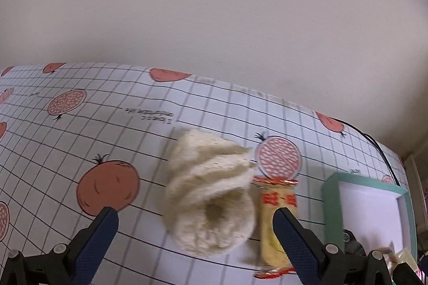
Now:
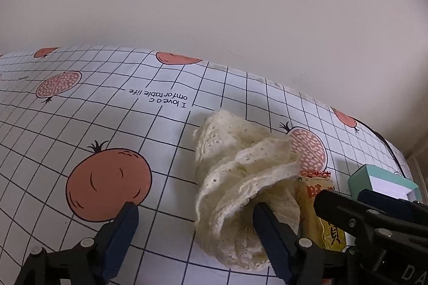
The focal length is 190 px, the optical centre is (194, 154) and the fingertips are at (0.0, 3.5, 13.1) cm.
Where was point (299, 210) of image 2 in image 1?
[253, 213]
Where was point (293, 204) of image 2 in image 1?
[247, 207]
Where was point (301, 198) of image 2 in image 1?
[260, 202]
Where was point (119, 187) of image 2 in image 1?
[115, 190]
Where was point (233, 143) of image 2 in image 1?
[194, 158]
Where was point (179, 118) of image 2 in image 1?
[164, 134]
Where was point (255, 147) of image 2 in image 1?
[209, 162]
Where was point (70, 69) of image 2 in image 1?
[76, 87]
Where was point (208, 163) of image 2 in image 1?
[174, 174]
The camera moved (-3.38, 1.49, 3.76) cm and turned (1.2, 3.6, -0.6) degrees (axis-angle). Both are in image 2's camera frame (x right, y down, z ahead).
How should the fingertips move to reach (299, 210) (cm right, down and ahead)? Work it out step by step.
Same point in image 1: (253, 213)
Lens distortion: too large to triangulate
Depth by eye ~ 11.3 cm
Right of the camera ~ 7.3 cm
Down from the camera ~ 3.9 cm
From the fingertips = (right, down, depth) - fingertips = (7.3, 3.9, 11.3) - (0.0, 3.5, 13.1) = (7.3, 0.4, -1.8) cm
If I closed now, would that point be between the fingertips? no
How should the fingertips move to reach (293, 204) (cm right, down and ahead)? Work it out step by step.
Same point in image 1: (247, 207)
Lens distortion: too large to triangulate
Depth by eye ~ 11.5 cm
Right of the camera ~ 6.8 cm
Down from the camera ~ 3.5 cm
From the fingertips = (right, down, depth) - fingertips = (6.8, 3.5, 11.5) - (0.0, 3.5, 13.1) = (6.8, 0.0, -1.6) cm
If I closed now, would that point be between the fingertips? no
